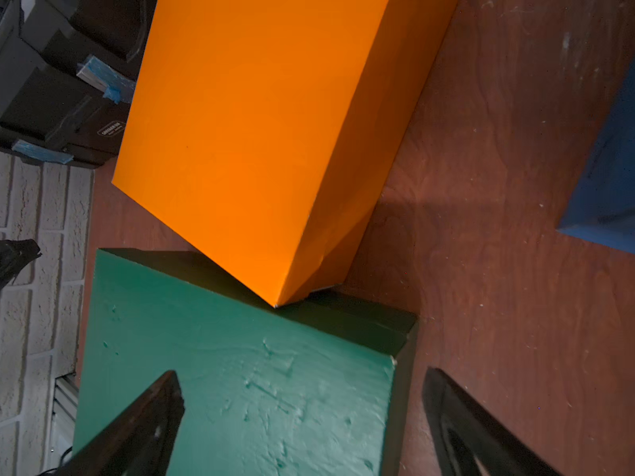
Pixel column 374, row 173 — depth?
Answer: 0.226 m
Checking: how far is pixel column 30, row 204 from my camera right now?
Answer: 0.548 m
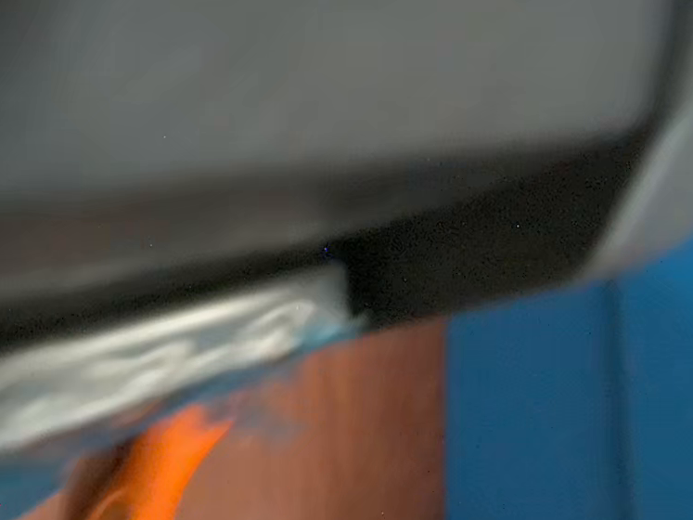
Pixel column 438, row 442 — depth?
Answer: 0.260 m
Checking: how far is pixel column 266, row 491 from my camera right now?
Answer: 0.210 m
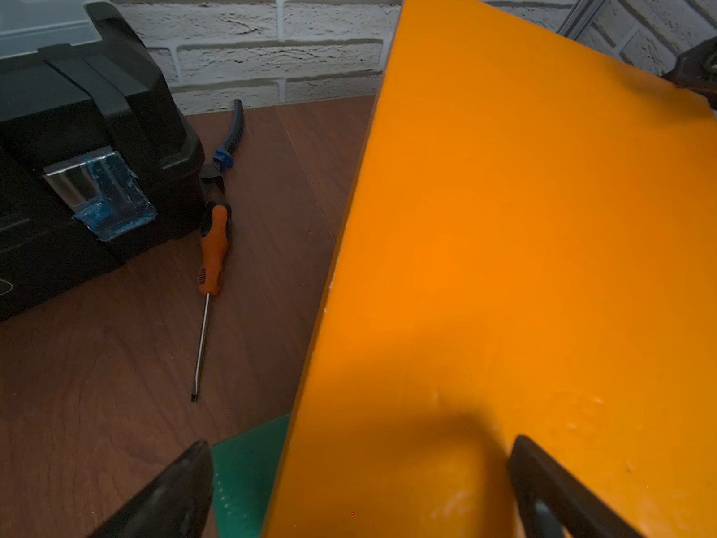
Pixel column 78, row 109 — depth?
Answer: 0.187 m
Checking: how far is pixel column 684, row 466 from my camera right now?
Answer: 0.108 m
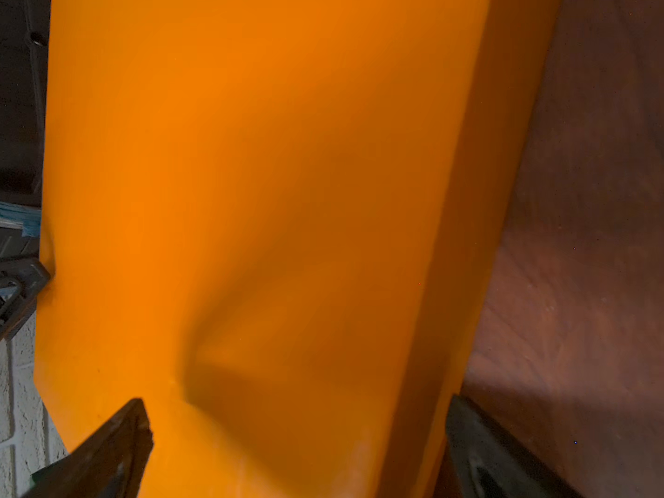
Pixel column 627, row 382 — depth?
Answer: 0.135 m
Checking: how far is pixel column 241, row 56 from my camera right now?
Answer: 0.082 m
